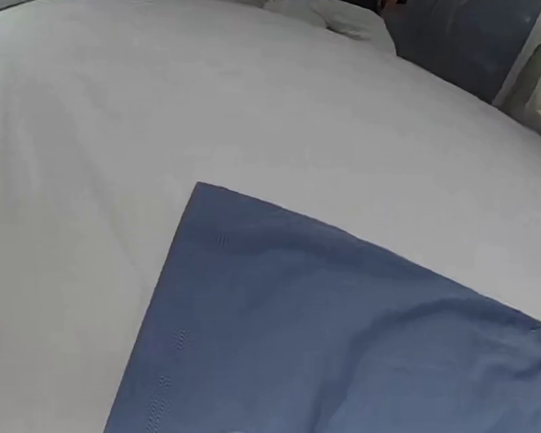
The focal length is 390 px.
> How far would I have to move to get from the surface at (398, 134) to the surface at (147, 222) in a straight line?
373 mm
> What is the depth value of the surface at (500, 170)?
576 mm
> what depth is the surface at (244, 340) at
168 mm
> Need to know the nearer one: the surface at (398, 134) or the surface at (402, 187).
the surface at (402, 187)
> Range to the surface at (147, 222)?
224 mm
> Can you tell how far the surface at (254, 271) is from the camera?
202 mm
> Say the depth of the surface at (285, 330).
178 mm
